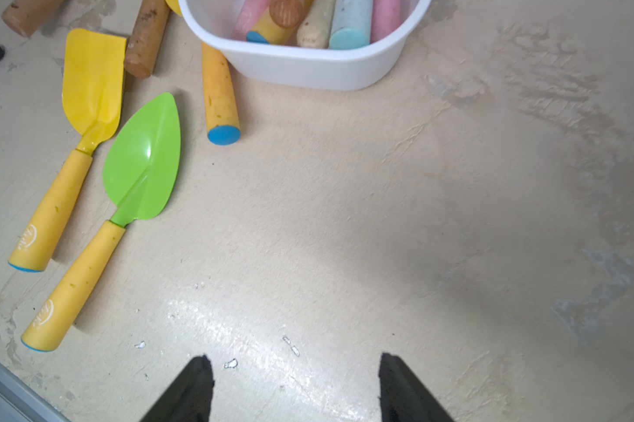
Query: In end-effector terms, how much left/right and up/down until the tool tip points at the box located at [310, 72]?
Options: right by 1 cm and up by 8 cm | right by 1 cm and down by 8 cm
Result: right by 1 cm and up by 8 cm
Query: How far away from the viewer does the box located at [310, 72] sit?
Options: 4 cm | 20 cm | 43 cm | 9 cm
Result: 20 cm
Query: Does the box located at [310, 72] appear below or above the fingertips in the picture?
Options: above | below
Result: above
